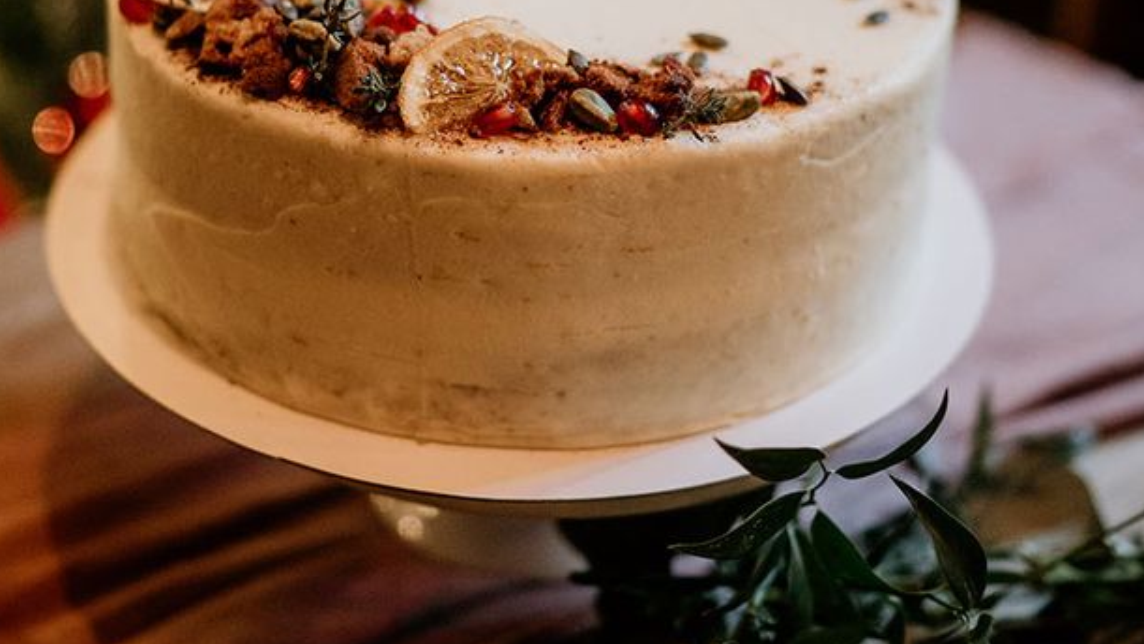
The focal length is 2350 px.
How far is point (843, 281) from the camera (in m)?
0.68
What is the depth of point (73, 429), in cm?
79.7
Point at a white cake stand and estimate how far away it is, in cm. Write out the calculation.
Position in the image: (517, 483)
Edge pixels: (83, 334), (914, 394)
Span in the image = sqrt((914 - 83)^2 + (394 - 334)^2) = 833 px
True span: about 24.5 cm
Distance from the camera = focal length * true span / span in the image = 2350 * 24.5 / 833 = 69.1 cm
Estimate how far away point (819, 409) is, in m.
0.68
